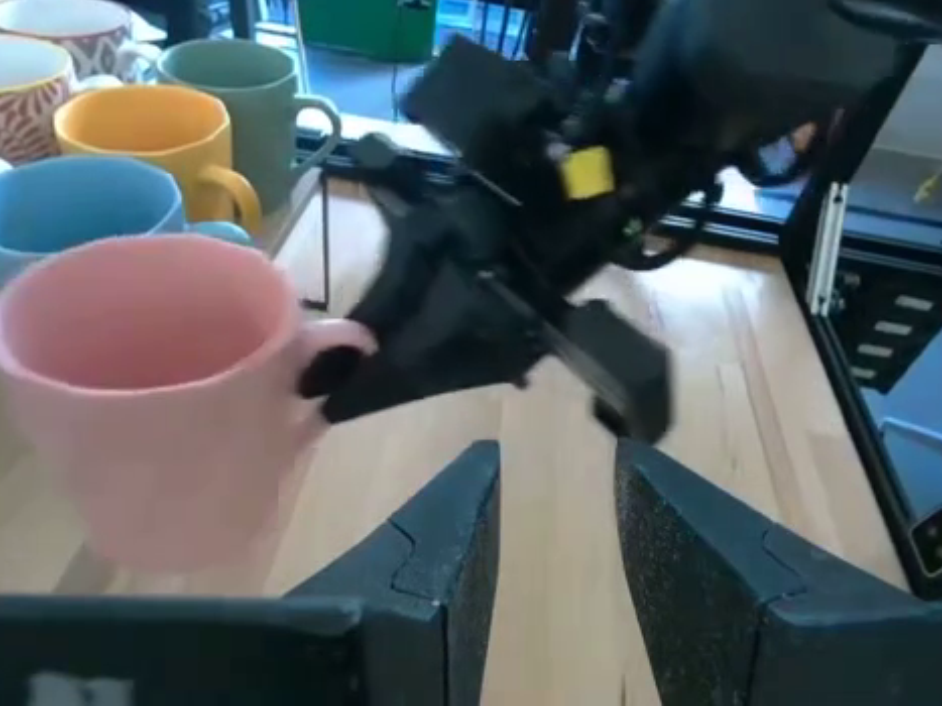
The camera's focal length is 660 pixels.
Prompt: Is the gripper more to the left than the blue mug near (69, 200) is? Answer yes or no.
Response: no

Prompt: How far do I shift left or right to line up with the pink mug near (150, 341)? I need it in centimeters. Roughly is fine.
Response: 14 centimeters left to line up with the pink mug near (150, 341).

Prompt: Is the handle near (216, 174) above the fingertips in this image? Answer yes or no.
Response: Yes.

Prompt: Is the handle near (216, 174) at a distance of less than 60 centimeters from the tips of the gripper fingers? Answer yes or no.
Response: yes

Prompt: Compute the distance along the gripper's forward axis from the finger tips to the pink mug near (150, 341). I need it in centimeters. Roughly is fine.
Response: 13 centimeters more.

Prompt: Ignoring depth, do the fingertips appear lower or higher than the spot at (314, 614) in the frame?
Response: The fingertips are higher in the frame.

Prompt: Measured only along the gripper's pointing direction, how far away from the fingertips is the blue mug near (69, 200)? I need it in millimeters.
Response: Estimated 231 millimeters.

